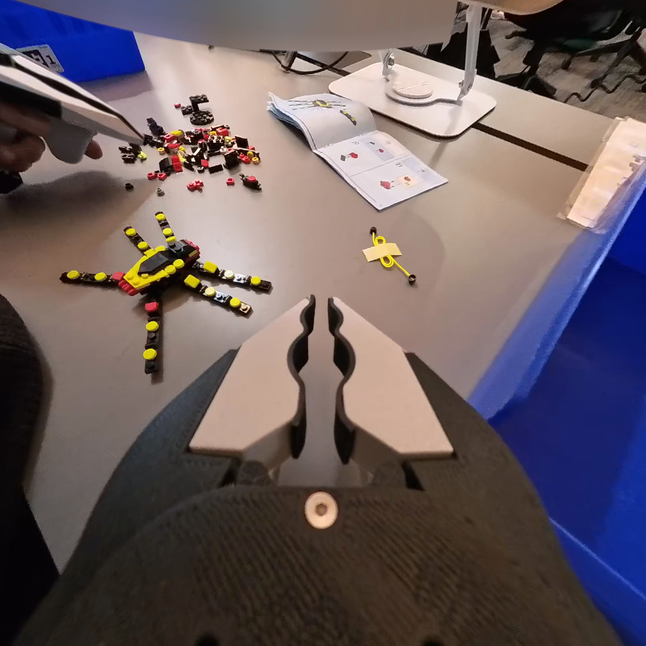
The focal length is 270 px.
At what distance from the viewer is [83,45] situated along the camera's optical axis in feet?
1.297

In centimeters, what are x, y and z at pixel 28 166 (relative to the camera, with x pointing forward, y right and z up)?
(26.9, -29.2, 15.5)

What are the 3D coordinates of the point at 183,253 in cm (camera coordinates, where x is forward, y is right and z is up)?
(22.3, -11.5, 5.8)

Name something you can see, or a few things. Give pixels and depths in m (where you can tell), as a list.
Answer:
- half-built spider (164,269): 0.216 m
- open booklet (353,147): 0.343 m
- yellow string (388,259)

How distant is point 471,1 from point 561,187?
212 mm

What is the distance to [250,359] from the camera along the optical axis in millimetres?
91

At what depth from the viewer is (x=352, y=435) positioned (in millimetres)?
71

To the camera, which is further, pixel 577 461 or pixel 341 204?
pixel 341 204

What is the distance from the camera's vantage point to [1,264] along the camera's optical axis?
0.782 feet

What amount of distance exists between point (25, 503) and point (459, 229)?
0.385 metres

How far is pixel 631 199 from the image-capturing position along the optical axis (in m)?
0.144

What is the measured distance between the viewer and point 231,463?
6.1cm

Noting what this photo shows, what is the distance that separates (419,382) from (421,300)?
0.162m

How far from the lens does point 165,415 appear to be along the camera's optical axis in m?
0.071

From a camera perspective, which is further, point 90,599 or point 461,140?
point 461,140

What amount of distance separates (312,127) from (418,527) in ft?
1.340

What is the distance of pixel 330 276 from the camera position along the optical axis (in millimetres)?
241

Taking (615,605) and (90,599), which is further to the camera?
(615,605)
